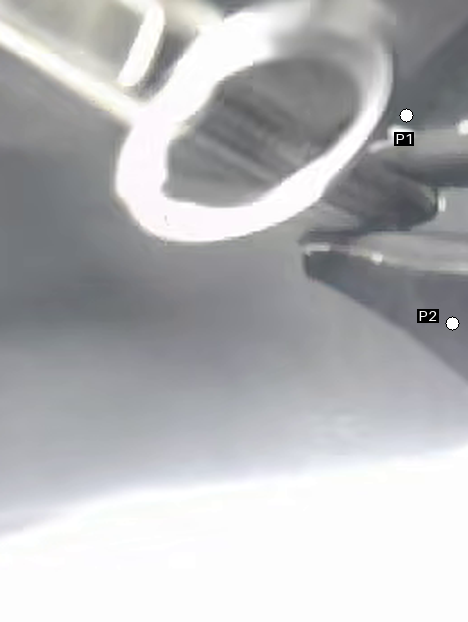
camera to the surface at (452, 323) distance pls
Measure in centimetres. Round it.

8 cm

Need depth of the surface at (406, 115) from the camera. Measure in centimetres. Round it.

9 cm

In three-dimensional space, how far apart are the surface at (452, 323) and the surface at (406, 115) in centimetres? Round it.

2 cm

